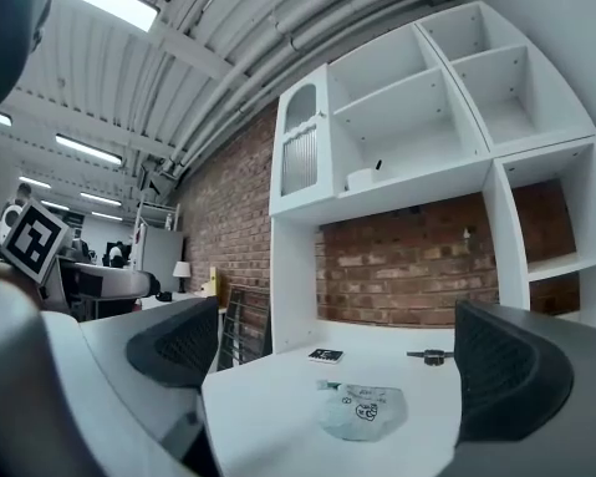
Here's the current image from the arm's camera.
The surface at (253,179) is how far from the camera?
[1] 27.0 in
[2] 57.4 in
[2]
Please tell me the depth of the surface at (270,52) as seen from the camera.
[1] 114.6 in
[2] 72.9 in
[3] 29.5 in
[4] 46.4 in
[4]
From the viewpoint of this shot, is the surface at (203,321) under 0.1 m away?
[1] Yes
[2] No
[1]
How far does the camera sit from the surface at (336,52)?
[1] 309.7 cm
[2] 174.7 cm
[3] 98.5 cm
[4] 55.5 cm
[3]
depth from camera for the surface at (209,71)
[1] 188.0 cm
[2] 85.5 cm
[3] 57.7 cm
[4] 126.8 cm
[4]
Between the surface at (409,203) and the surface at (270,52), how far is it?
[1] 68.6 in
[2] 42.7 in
[1]
